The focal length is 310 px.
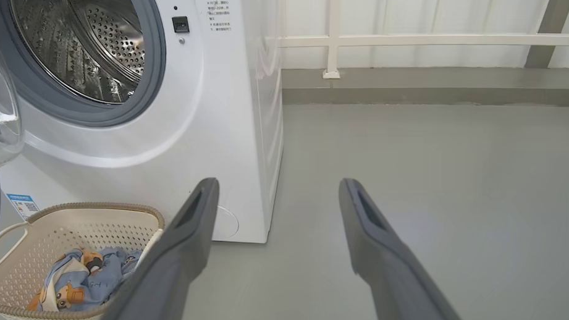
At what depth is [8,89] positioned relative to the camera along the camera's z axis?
1.134 feet

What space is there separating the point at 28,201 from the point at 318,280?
61.7 cm

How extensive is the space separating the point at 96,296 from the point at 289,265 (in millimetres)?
330

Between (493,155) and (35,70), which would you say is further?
(493,155)

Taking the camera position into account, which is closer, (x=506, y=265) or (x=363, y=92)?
(x=506, y=265)

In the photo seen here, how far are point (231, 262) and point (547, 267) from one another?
58.6 centimetres

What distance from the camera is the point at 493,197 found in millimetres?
749

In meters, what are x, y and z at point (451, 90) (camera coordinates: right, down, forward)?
(0.606, -0.254, 1.132)

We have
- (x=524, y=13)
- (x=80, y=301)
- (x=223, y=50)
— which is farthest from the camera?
(x=524, y=13)

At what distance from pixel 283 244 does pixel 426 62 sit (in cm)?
102.9

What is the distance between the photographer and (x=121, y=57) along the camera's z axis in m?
0.64

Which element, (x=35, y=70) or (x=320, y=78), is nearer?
(x=35, y=70)

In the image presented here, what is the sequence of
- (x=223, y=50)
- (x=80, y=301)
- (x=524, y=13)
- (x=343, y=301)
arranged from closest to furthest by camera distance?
(x=223, y=50), (x=80, y=301), (x=343, y=301), (x=524, y=13)

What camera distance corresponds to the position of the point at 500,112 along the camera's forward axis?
1111mm

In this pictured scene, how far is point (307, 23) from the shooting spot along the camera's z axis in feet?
3.75

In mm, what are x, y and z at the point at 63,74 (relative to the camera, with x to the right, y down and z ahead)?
(-418, -161, 542)

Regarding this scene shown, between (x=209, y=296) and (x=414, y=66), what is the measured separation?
117.6 cm

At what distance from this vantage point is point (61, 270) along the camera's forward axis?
0.46 m

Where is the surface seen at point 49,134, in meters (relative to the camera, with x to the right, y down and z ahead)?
(-0.427, -0.045, 0.527)

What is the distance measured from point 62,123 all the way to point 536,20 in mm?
1486

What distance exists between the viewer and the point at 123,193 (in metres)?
0.57

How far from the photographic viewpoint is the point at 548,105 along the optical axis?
1126 mm

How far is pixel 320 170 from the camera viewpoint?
33.95 inches
